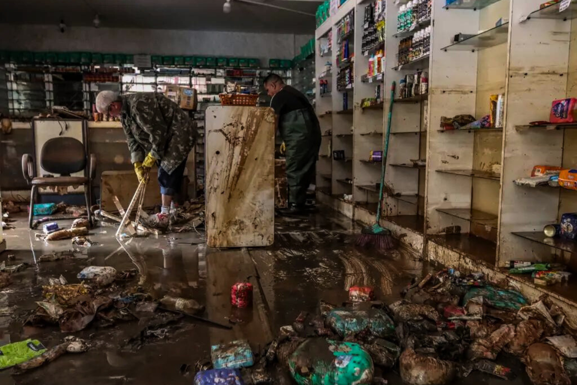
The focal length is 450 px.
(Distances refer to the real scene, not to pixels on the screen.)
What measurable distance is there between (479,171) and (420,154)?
42.8 inches

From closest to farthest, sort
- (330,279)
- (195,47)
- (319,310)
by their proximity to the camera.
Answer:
(319,310) < (330,279) < (195,47)

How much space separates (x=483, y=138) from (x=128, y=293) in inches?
122

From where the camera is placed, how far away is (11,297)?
9.62ft

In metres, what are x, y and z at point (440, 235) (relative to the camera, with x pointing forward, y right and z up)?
(3.91, 1.34, -0.38)

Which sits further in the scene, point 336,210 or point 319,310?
point 336,210

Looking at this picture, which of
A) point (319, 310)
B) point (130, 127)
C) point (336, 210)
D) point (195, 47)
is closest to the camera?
point (319, 310)

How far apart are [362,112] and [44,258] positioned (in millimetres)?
3843

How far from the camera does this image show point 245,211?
415 centimetres

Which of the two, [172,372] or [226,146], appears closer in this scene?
[172,372]

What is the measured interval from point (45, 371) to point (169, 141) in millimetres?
3237

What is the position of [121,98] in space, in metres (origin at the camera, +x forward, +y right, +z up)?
(4.73, -1.77, 1.00)

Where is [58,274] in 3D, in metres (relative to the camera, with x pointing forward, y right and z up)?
(3.44, -1.77, -0.63)

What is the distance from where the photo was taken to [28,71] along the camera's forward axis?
10.1 metres

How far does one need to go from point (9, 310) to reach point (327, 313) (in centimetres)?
193

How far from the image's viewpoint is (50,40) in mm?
10797

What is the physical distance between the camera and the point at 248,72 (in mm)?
11023

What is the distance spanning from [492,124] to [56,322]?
3215 millimetres

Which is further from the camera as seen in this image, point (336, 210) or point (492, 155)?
point (336, 210)

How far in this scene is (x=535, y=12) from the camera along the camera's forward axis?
2773 millimetres

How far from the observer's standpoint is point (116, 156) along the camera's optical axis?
22.3 feet

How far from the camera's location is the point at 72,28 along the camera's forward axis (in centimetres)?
1088

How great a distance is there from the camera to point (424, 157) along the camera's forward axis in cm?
476
